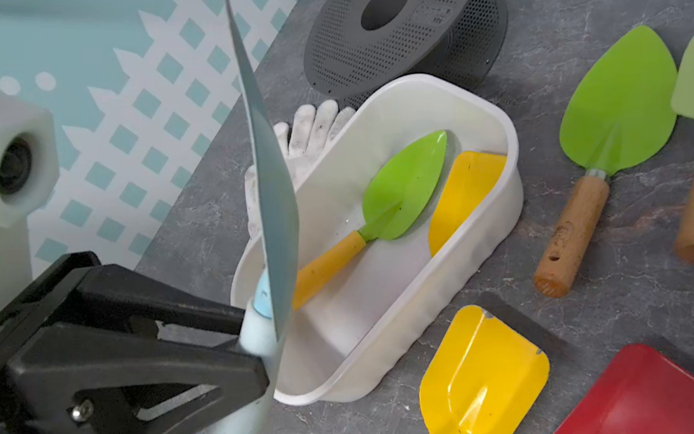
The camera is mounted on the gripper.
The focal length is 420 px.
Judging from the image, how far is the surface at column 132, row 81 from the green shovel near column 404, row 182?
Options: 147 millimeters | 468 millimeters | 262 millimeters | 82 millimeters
468 millimeters
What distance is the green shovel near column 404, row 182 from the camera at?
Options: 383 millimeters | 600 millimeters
383 millimeters
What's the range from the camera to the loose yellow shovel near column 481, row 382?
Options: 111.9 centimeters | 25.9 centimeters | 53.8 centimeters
25.9 centimeters
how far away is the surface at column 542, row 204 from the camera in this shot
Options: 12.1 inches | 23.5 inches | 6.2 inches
12.1 inches
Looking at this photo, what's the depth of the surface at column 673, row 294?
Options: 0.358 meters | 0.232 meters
0.232 meters
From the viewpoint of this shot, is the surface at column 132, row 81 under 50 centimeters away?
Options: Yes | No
No
